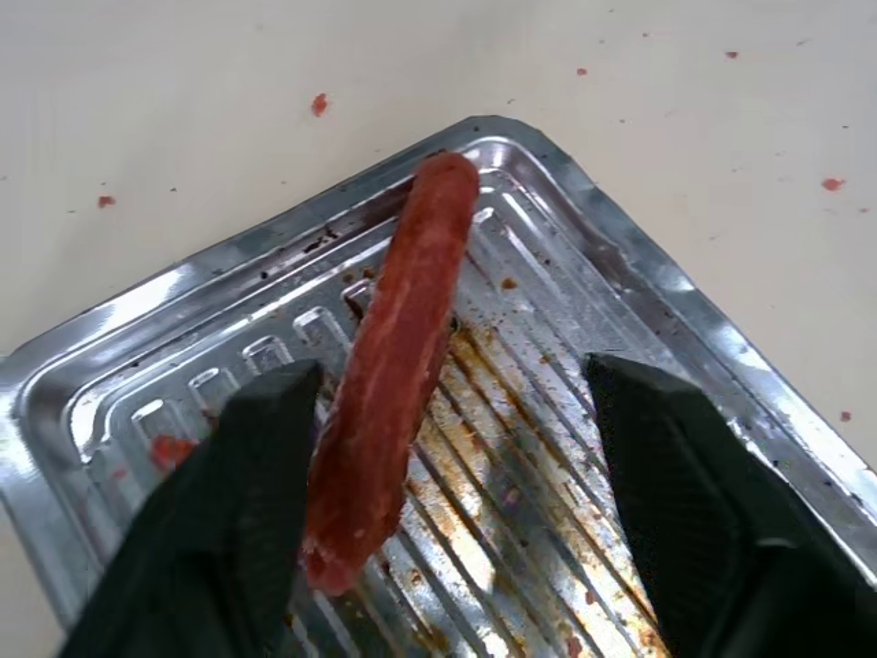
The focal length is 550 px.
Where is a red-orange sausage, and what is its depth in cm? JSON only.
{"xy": [391, 370], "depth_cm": 10.8}
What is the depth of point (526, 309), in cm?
14.0
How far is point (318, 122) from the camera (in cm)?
16.1
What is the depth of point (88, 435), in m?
0.118
